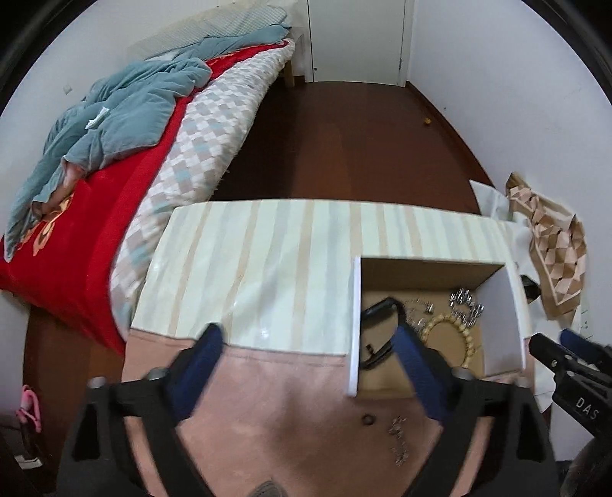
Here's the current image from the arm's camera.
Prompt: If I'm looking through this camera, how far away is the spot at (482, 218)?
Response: The depth of the spot at (482, 218) is 0.309 m.

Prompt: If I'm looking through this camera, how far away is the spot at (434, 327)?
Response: The depth of the spot at (434, 327) is 0.234 m.

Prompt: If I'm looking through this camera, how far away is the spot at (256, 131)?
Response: The depth of the spot at (256, 131) is 1.252 m.

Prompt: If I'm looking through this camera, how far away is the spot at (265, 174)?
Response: The depth of the spot at (265, 174) is 1.036 m.

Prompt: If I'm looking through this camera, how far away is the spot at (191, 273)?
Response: The depth of the spot at (191, 273) is 0.287 m.

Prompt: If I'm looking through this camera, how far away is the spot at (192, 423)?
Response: The depth of the spot at (192, 423) is 0.192 m.

